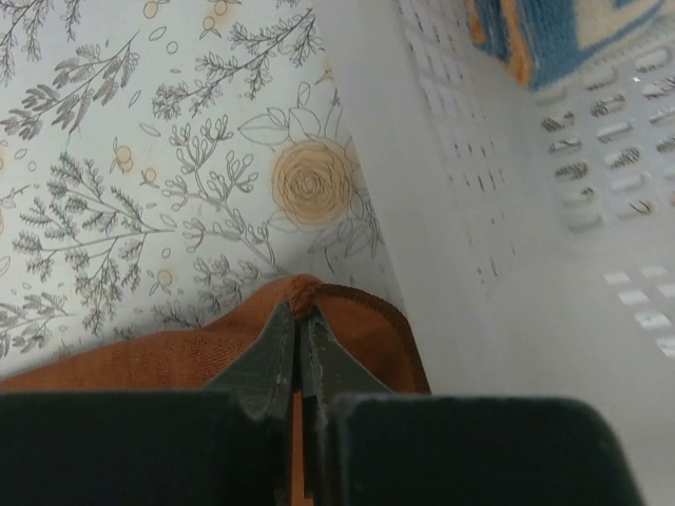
In this picture, how far from the camera is the surface at (471,169) (inches)? 4.7 inches
From this vantage point, how far off is the surface at (470,250) (inches)? 3.9 inches
depth check: the surface at (199,212) vs the surface at (476,290), which is farther The surface at (199,212)
Which of the surface at (50,133) and the surface at (430,84) is the camera farther from? The surface at (50,133)
What's the depth to the surface at (47,71) (inches)? 9.6 inches
